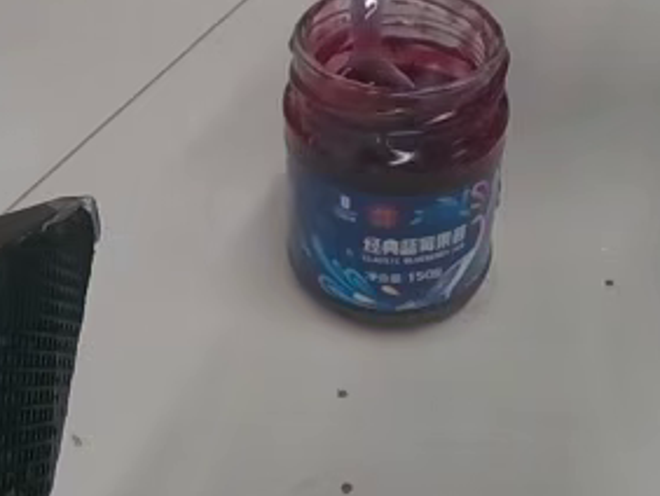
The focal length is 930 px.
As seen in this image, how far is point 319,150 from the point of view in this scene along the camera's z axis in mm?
221

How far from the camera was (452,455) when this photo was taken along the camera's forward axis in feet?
0.747

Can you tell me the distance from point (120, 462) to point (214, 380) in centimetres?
3.1

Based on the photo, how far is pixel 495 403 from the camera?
23.8cm

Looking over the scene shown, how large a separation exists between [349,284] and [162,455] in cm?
6.2

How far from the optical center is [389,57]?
0.220 metres

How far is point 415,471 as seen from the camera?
8.85 inches

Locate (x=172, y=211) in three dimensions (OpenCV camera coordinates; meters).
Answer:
(-0.049, -0.011, 0.288)

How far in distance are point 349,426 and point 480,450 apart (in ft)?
0.105

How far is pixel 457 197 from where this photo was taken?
0.740ft

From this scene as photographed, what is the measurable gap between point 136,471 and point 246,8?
21.1 cm

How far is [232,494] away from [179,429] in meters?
0.023

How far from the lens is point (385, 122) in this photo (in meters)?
0.213

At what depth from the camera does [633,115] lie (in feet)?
1.040

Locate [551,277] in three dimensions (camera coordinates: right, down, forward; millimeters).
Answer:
(63, 8, 267)

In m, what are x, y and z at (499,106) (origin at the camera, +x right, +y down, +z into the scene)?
(0.041, -0.034, 0.223)

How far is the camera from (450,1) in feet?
0.738
